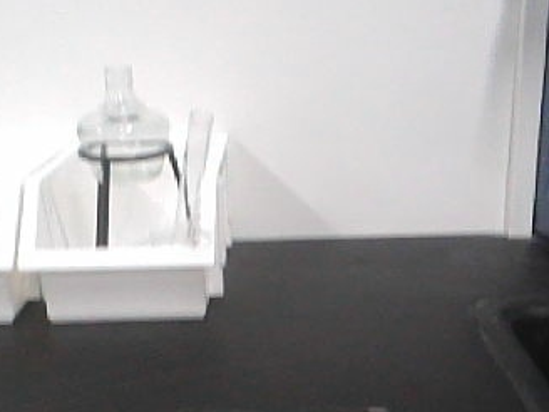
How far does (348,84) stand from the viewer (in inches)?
33.28

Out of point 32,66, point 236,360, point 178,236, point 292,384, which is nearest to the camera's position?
point 292,384

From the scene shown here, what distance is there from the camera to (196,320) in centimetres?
67.6

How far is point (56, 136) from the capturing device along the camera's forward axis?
861mm

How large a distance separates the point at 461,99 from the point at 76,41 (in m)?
0.39

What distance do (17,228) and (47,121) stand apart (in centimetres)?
22.3

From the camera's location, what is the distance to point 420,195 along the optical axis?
0.88m

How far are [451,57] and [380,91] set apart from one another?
0.08 m

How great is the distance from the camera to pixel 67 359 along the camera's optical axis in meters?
0.61

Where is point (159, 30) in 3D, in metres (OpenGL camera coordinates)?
(-0.113, 0.172, -0.832)

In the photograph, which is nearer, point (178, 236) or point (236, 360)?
point (236, 360)

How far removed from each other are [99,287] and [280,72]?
303 mm

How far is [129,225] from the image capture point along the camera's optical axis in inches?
27.93

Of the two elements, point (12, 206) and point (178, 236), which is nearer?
point (12, 206)

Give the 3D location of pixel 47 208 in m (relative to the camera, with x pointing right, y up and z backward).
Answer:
(-0.189, -0.003, -0.694)

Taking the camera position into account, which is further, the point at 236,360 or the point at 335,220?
the point at 335,220

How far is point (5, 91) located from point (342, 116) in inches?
13.40

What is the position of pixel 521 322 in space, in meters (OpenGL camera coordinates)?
(0.198, -0.094, -0.660)

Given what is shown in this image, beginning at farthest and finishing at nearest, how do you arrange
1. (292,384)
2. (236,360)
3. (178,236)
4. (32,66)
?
1. (32,66)
2. (178,236)
3. (236,360)
4. (292,384)

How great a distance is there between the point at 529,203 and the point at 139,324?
43.1 cm

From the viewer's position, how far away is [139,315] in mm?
679

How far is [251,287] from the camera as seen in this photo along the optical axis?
742 mm

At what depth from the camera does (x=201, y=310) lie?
678mm
